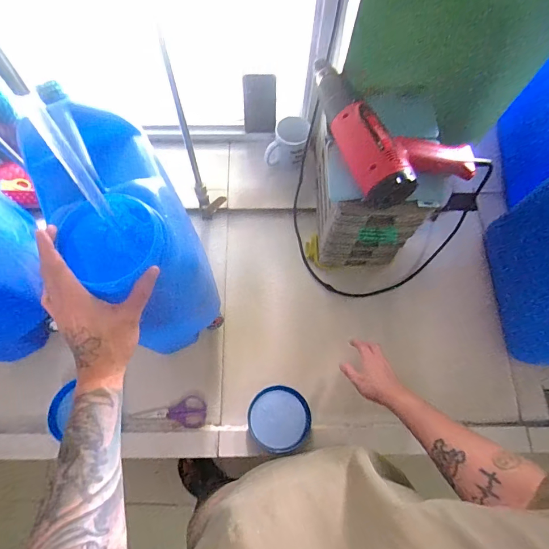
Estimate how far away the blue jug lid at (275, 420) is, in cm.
73.7
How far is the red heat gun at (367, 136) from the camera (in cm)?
58.4
